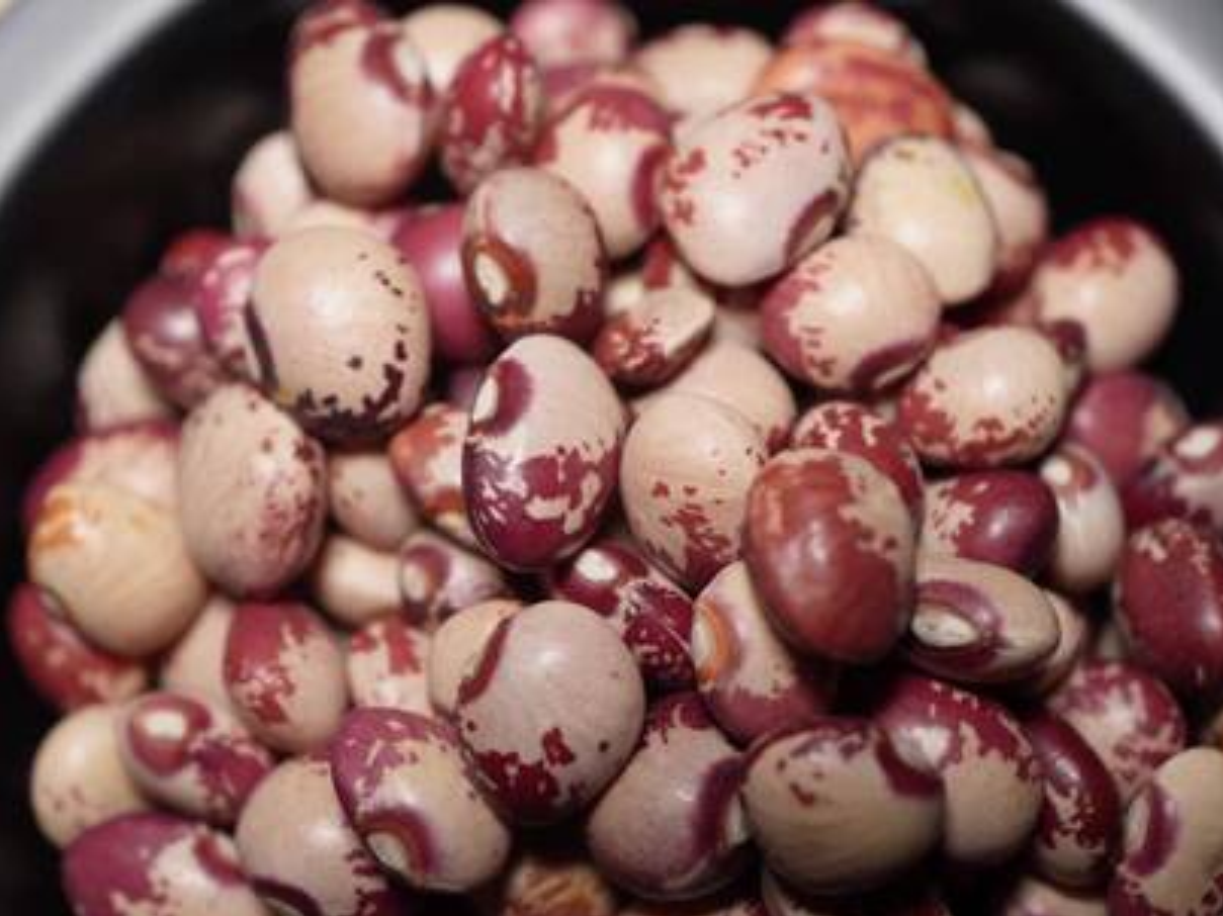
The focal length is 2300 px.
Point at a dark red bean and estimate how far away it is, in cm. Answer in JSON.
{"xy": [541, 453], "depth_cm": 13.2}
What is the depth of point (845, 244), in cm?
14.2
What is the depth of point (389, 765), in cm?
13.3
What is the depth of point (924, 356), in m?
0.142
